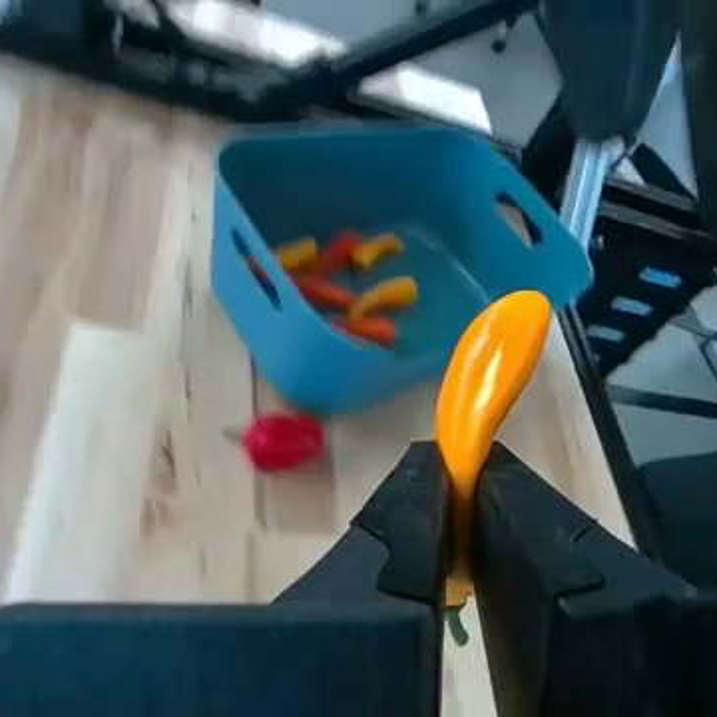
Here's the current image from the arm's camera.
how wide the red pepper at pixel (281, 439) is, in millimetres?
26 mm.

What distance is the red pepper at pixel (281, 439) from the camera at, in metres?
0.299 m.

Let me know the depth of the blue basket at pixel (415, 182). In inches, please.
17.0 in.

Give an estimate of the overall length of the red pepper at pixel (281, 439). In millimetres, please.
38 mm.

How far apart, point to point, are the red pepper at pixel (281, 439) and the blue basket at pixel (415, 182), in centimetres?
21.5 cm.

